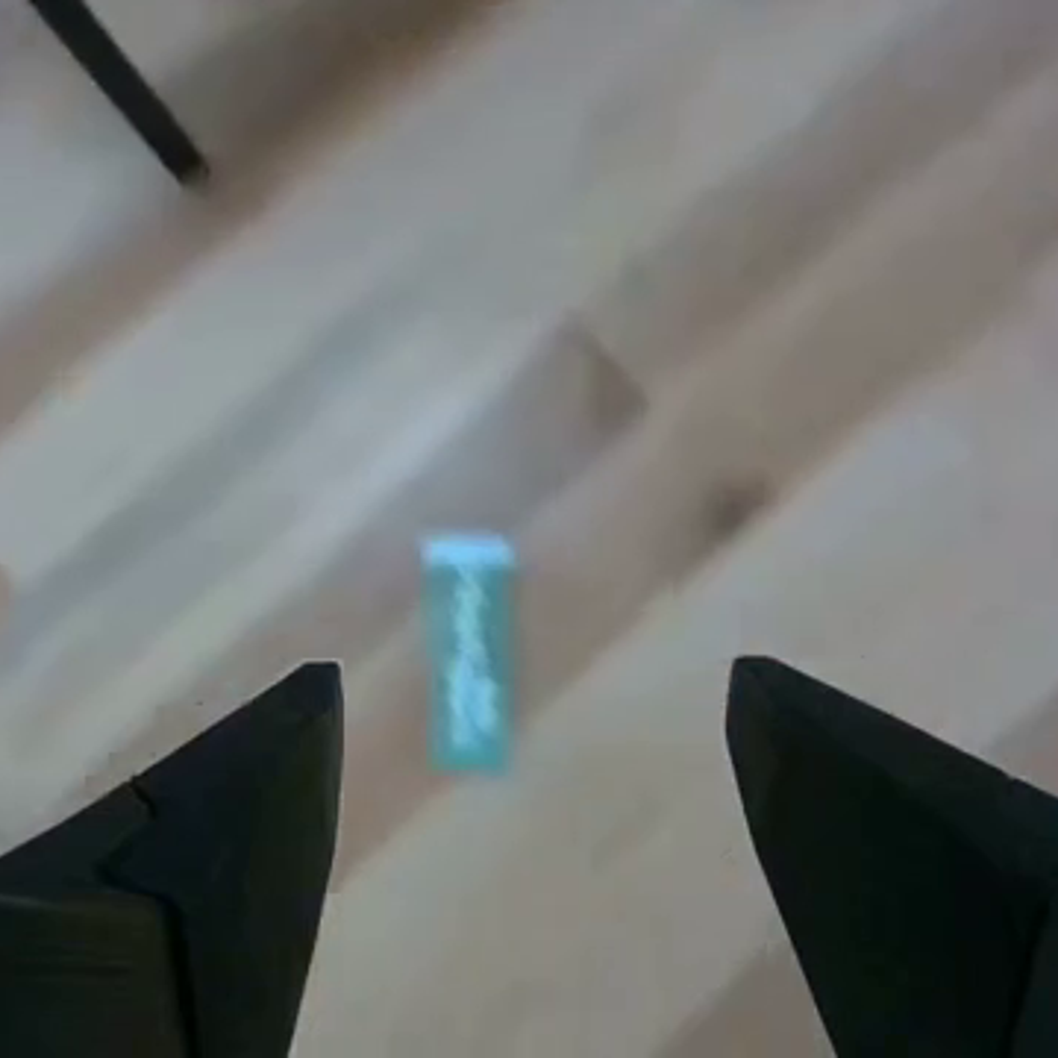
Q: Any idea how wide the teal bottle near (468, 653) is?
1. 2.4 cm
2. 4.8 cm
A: 1
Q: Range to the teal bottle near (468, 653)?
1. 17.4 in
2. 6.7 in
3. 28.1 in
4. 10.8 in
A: 4
